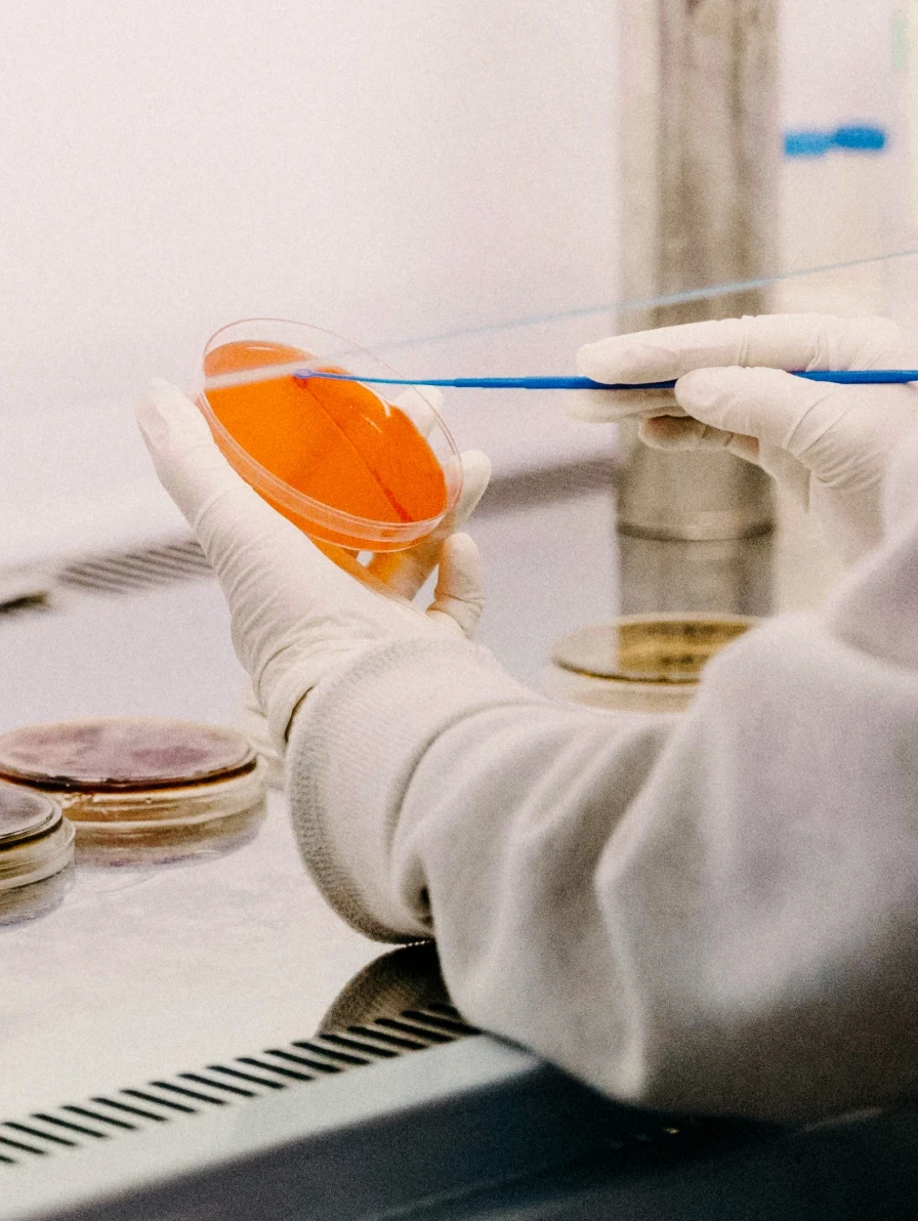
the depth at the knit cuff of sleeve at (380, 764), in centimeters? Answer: Roughly 64.8 cm.
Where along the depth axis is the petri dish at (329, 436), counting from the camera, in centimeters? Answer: Roughly 76.8 cm.
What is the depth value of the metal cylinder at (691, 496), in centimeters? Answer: Roughly 112.1 cm.
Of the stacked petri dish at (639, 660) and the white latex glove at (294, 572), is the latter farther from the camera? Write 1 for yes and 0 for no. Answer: 0
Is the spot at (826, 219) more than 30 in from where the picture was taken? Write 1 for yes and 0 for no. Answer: 1
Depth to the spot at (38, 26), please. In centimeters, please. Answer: Roughly 94.5 cm.
